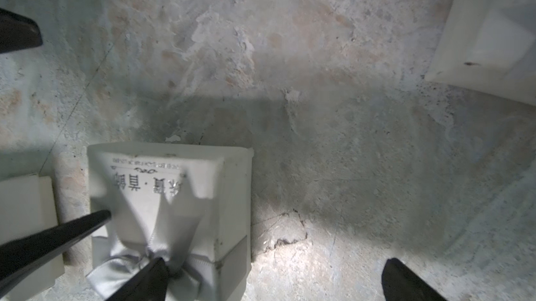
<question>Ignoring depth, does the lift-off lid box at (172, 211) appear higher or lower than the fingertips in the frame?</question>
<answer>higher</answer>
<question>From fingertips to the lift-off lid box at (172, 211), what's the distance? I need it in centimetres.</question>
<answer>5.3</answer>
